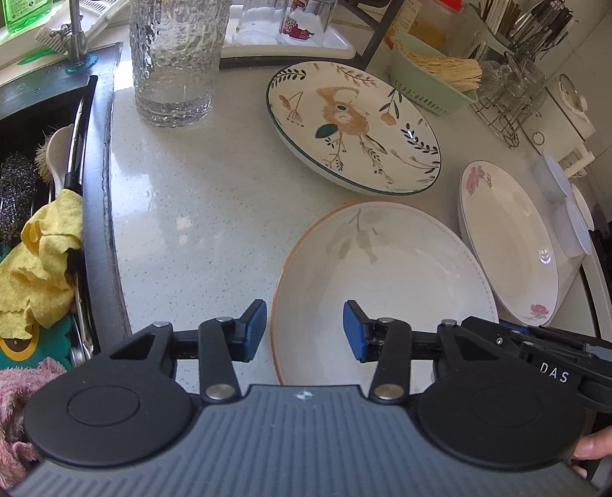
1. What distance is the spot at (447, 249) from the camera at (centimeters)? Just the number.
21
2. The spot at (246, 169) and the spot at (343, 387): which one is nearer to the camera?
spot at (343, 387)
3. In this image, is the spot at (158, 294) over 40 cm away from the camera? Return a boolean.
False
